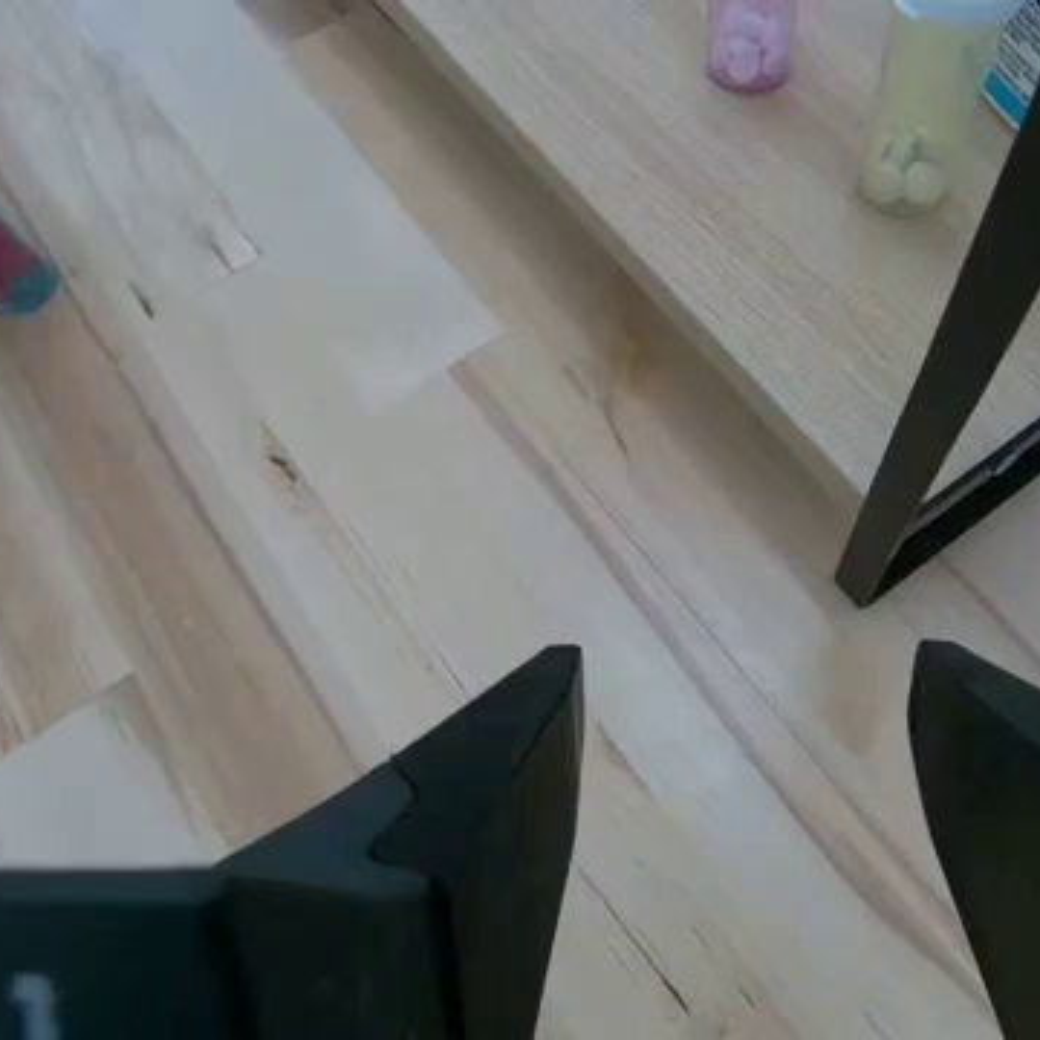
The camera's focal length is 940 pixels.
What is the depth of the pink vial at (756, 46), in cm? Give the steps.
Real size ~ 2.2 cm
Edge pixels: (709, 46), (793, 46)
Size in pixels = 793 - 709 = 84 px
Distance from the camera = focal length * real size / size in pixels = 940 * 2.2 / 84 = 24.6 cm
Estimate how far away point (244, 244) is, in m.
0.290
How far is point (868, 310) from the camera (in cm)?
22.1
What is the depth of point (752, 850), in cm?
21.5
